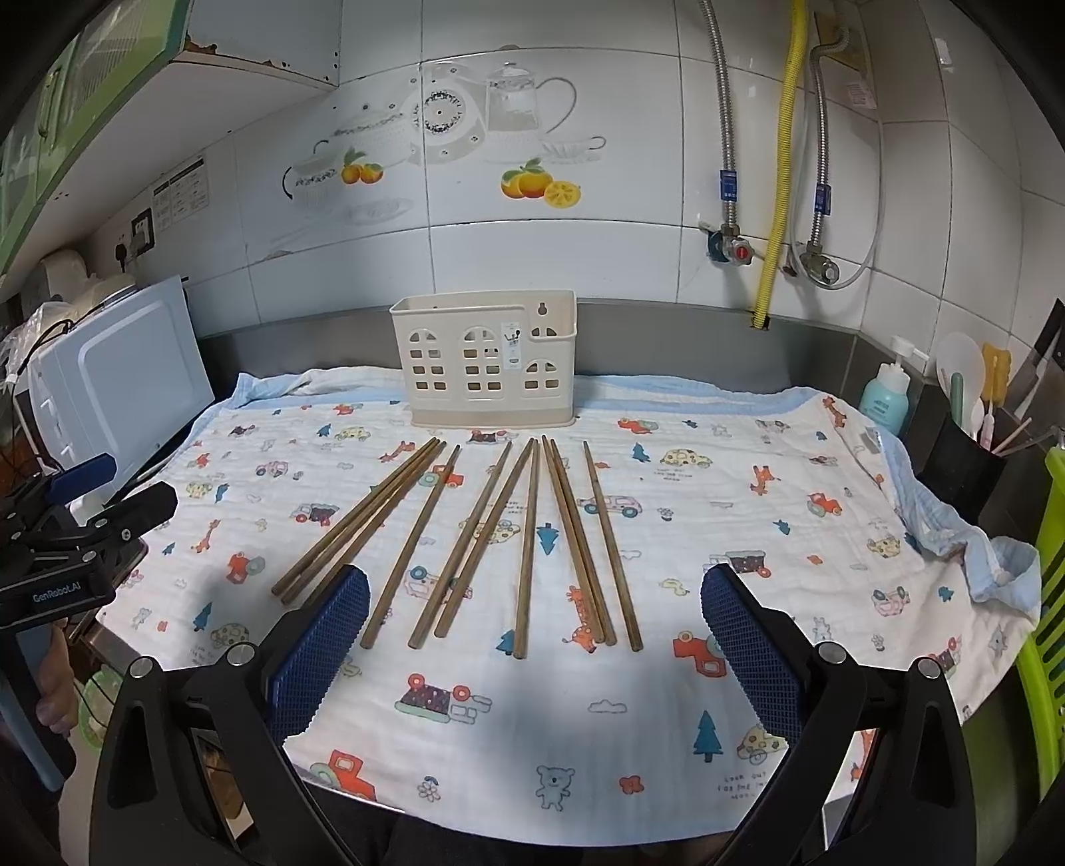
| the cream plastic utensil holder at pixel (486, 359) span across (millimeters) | 189 |
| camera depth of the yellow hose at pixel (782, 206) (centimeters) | 38 |
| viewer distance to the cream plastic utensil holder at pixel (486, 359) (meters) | 0.42 |
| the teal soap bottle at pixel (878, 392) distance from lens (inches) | 14 |
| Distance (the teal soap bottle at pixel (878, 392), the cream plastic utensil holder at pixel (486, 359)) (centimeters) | 48 |
